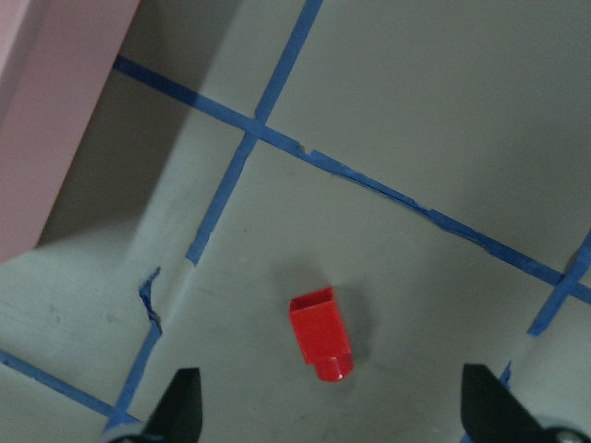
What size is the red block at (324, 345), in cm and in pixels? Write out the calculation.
True span ~ 5.9 cm
Edges: (308, 294), (335, 381)
Span in the image = sqrt((335 - 308)**2 + (381 - 294)**2) = 91 px
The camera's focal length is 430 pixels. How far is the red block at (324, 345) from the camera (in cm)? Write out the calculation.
Depth = focal length * true span / span in the image = 430 * 5.9 / 91 = 27.9 cm
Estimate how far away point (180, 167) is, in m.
0.29
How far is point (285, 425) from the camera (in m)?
0.32
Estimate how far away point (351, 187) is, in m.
0.29
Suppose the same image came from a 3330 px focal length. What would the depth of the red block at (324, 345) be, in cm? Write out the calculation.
Depth = focal length * true span / span in the image = 3330 * 5.9 / 91 = 215.9 cm
